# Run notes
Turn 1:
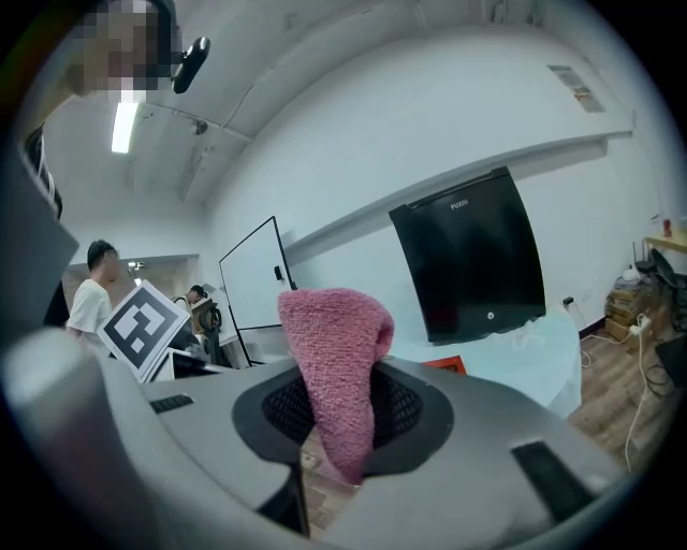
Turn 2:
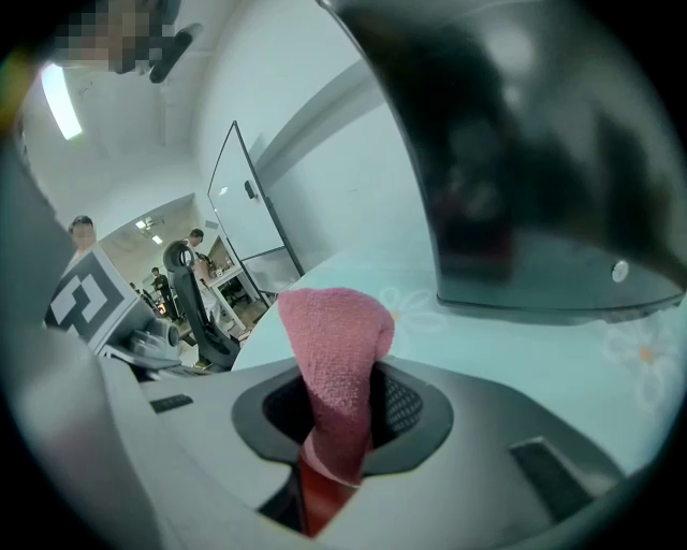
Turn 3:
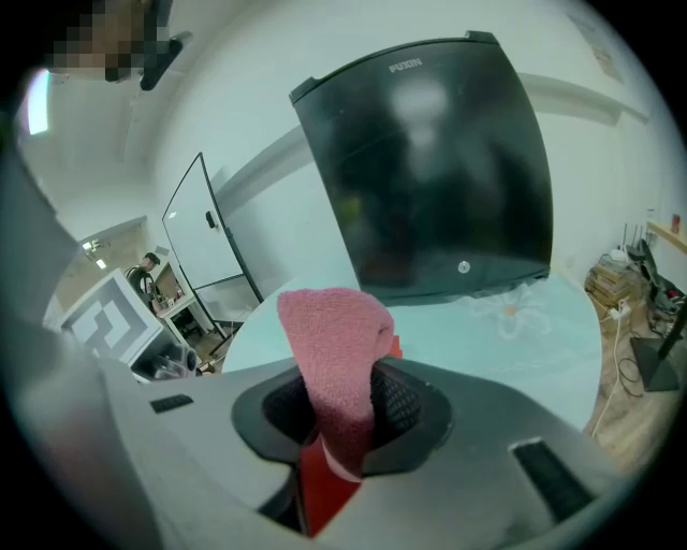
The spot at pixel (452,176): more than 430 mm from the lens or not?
No
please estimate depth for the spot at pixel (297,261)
1133 mm
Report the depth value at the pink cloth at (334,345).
75 mm
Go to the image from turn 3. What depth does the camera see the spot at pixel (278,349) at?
318 mm
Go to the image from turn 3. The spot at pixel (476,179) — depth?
176 mm
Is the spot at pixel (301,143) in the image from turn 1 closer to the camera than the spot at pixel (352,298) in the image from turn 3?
No
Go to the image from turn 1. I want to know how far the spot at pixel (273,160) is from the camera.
1355 mm
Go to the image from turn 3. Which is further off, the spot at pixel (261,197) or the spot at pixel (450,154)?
The spot at pixel (261,197)
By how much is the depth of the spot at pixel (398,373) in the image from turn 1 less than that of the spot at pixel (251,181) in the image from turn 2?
744 mm
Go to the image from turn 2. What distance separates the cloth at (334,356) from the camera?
72 mm
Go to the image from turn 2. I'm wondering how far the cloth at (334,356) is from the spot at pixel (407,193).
776 mm
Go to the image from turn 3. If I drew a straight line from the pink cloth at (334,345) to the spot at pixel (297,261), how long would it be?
1113 mm
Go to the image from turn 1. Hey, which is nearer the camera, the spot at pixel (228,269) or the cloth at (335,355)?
The cloth at (335,355)
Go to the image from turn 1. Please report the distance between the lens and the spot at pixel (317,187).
1158 mm
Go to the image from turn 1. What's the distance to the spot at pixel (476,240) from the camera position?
369 mm
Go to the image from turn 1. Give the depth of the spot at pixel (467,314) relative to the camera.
403 mm
